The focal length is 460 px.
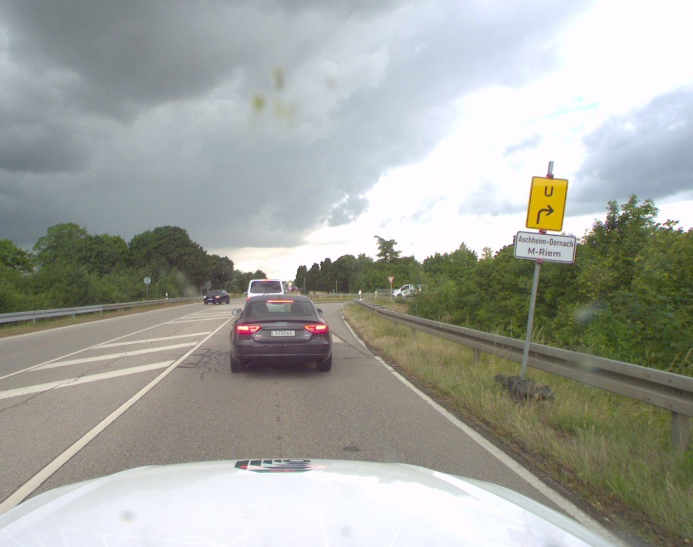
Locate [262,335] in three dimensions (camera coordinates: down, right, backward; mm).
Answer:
(1011, -1429, -7463)

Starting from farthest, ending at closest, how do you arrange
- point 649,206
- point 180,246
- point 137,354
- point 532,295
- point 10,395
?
point 180,246, point 532,295, point 649,206, point 137,354, point 10,395

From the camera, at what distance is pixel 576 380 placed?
554 centimetres

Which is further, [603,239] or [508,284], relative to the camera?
[508,284]

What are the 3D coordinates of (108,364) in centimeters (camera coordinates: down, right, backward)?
(183, -486, -872)

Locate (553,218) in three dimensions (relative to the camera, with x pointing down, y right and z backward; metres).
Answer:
(-0.64, 2.37, -6.07)

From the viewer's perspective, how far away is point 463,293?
34488mm

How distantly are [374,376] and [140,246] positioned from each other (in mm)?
74440

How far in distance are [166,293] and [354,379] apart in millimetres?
46667

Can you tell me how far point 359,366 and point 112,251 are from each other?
6208cm

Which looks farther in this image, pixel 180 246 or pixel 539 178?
pixel 180 246

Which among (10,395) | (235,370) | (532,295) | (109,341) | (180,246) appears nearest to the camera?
(10,395)

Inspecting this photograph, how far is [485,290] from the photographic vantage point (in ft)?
104

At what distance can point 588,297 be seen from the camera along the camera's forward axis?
71.6ft

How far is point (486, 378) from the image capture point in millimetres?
6297

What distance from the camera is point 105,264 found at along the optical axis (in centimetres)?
5970

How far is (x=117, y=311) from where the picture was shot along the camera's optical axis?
90.9ft

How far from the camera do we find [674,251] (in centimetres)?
1682

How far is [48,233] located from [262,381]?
257 feet

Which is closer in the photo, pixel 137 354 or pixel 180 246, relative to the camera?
pixel 137 354

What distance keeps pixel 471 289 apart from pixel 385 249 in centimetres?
4668

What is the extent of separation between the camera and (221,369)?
838 cm

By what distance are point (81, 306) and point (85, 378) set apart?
2196 cm
